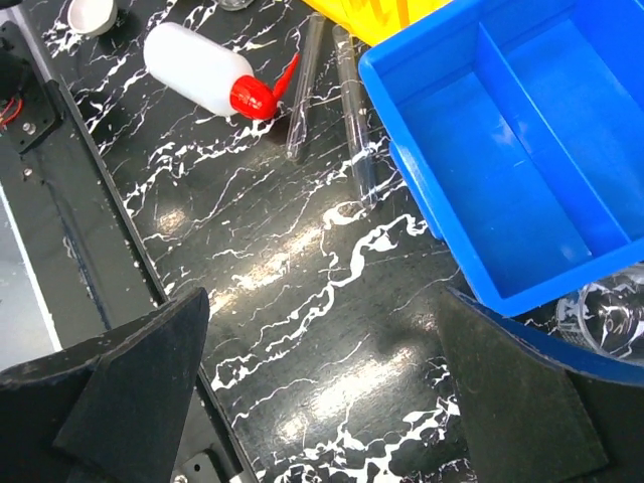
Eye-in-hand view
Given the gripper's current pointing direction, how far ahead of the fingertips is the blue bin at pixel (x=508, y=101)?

The forward distance from the fingertips along the gripper's pointing direction to the blue bin is 0.187 m.

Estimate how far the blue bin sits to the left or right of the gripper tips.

Seen from the wrist camera, the blue bin is offset from the fingertips by 0.138 m right.

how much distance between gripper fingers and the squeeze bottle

The gap between the jaw tips and the squeeze bottle is about 0.292 m.

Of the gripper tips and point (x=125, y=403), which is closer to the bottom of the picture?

Point (x=125, y=403) is nearer the bottom of the picture than the gripper tips.

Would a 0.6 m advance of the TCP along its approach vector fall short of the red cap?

no

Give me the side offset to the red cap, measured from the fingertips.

The side offset from the fingertips to the red cap works out to 0.061 m left.

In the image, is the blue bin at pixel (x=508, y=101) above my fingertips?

Yes.

